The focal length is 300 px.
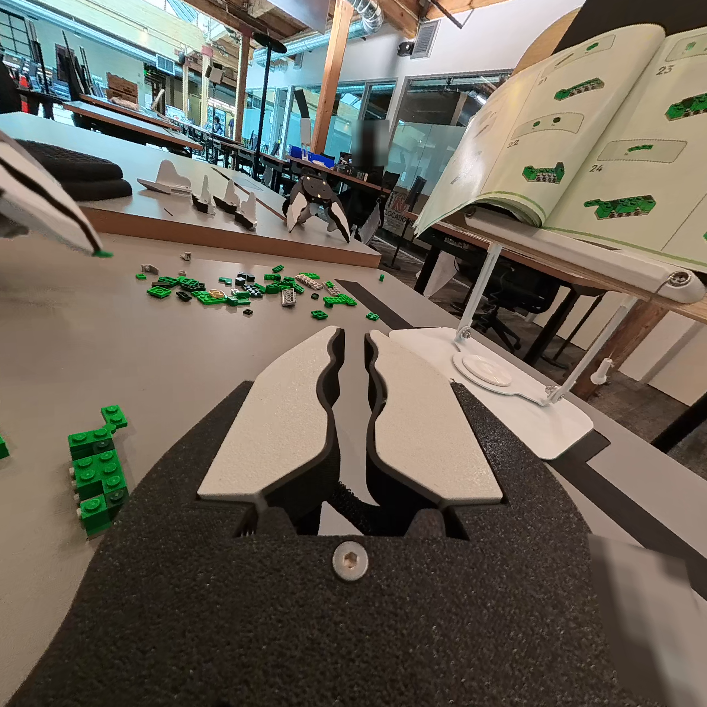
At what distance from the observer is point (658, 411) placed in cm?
228.7

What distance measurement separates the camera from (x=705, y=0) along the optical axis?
0.238 metres

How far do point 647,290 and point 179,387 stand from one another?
14.05 inches

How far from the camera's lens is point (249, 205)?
0.555 meters

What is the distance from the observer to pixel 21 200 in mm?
209

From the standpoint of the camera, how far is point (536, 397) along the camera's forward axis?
0.352m

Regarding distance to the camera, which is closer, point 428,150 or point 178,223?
point 178,223

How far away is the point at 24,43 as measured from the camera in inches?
160.84

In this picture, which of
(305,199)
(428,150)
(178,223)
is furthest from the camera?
(428,150)

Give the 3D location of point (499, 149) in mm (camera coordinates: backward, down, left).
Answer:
(-286, -196, -140)

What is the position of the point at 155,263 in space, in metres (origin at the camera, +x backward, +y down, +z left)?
(-0.381, -0.115, 0.251)

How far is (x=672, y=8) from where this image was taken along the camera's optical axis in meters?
0.251

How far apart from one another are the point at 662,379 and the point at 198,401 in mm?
3878

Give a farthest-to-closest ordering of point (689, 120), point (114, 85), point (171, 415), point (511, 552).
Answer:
point (114, 85), point (689, 120), point (171, 415), point (511, 552)

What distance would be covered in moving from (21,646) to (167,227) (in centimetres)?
48.3

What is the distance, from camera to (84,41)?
481.5 centimetres

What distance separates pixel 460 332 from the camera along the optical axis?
0.421 metres

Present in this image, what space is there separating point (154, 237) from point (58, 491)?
0.420m

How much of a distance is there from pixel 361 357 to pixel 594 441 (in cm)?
26.4

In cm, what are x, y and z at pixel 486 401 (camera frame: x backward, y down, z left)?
(-31.8, 5.1, -14.2)

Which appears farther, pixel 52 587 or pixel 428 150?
pixel 428 150

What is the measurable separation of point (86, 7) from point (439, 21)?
5.454 metres

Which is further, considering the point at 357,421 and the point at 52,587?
the point at 357,421
